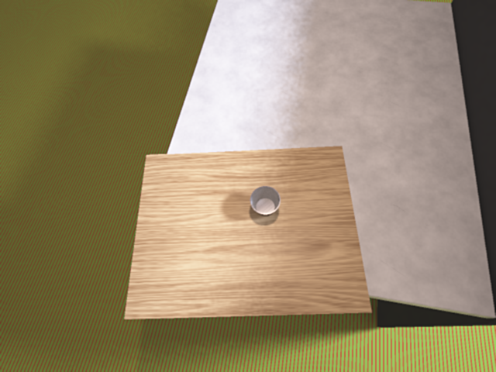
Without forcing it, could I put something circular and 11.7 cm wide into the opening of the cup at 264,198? No
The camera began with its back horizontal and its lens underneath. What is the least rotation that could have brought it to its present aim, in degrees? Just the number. 25
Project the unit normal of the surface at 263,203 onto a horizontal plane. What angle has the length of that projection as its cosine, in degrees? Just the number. 88
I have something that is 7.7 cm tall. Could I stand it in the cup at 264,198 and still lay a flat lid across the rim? No
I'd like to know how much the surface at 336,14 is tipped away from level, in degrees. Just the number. 0
